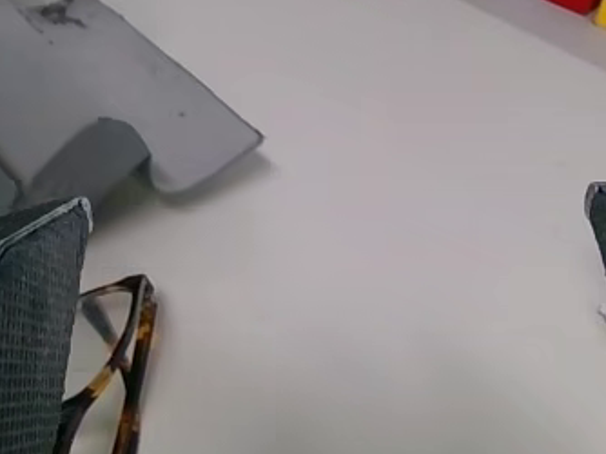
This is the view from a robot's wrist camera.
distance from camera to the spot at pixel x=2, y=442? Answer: 7.1 cm
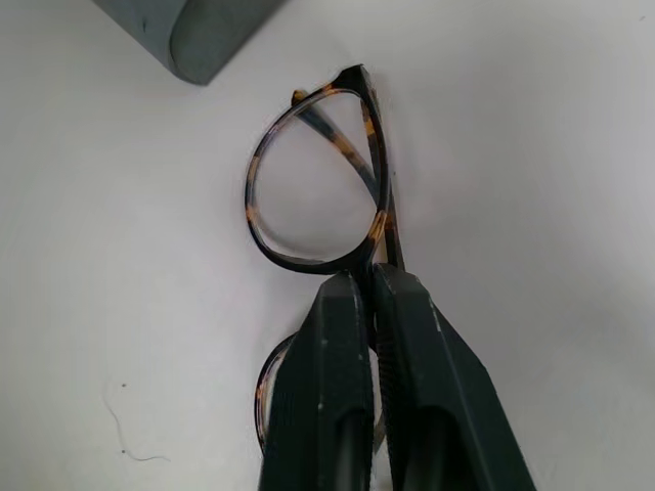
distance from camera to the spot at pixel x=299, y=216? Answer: 11.9 cm
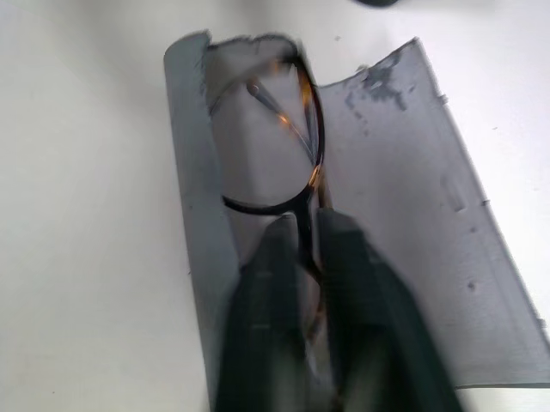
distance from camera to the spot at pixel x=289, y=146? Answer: 14.3 cm
